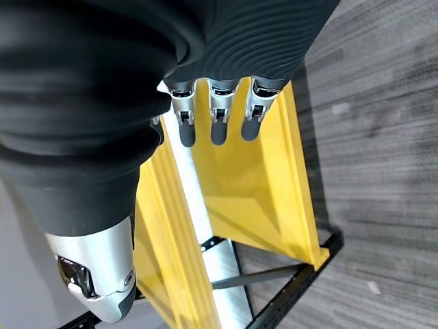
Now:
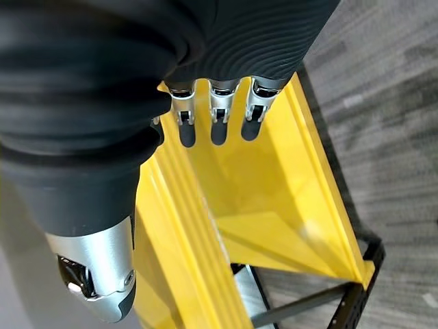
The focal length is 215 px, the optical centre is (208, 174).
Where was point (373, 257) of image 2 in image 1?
[330, 245]
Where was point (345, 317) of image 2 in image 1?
[292, 288]
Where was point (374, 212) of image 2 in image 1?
[341, 209]
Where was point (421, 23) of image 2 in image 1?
[413, 46]
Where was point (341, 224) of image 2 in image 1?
[305, 217]
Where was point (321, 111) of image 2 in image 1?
[312, 112]
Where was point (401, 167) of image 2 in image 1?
[370, 174]
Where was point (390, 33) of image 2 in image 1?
[384, 50]
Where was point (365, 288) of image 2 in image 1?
[315, 270]
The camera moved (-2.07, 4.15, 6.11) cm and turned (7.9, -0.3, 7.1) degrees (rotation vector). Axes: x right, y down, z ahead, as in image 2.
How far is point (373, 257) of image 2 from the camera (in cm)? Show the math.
Match in image 1: (330, 245)
Lens distortion: small
With the camera's turn undone = (330, 245) rotated by (-7.9, 0.3, -7.1) degrees = (348, 263)
Parallax in x = 348 - 373 = -25 px
Pixels from centre = 348 - 208 = 140 px
Depth = (focal length × move right - pixels from centre × move ahead) / parallax = (215 × (-2.07) - 140 × 6.11) / (-25) = (-445.05 - 855.4) / (-25) = -1300.45 / (-25) = 52.0 cm
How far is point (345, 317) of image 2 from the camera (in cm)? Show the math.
Match in image 1: (292, 288)
Lens distortion: small
With the camera's turn undone = (292, 288) rotated by (-7.9, 0.3, -7.1) degrees = (317, 317)
Parallax in x = 317 - 345 = -28 px
Pixels from centre = 317 - 208 = 109 px
Depth = (focal length × move right - pixels from centre × move ahead) / parallax = (215 × (-2.07) - 109 × 6.11) / (-28) = (-445.05 - 665.99) / (-28) = -1111.04 / (-28) = 39.7 cm
